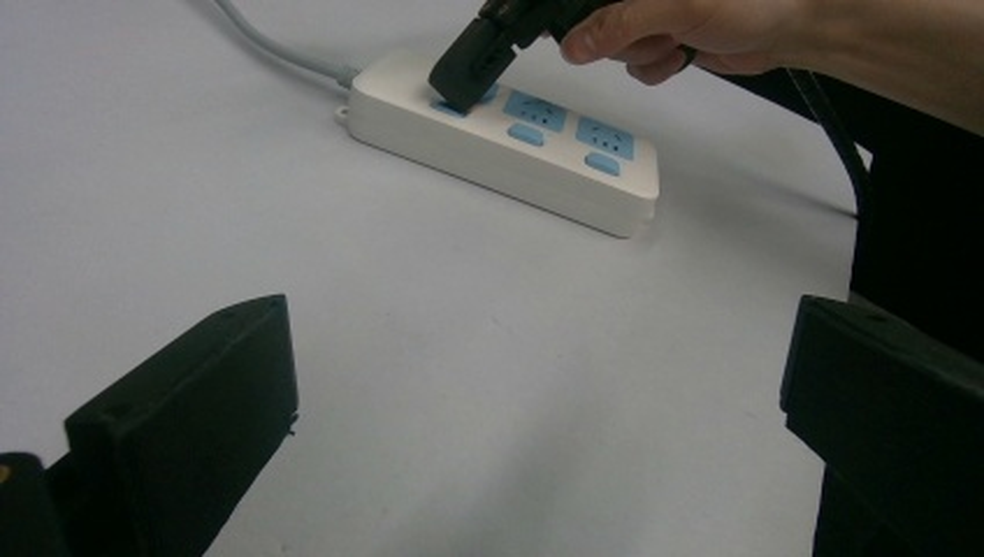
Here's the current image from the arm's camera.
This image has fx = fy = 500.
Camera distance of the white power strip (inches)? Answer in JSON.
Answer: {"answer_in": 9.9}
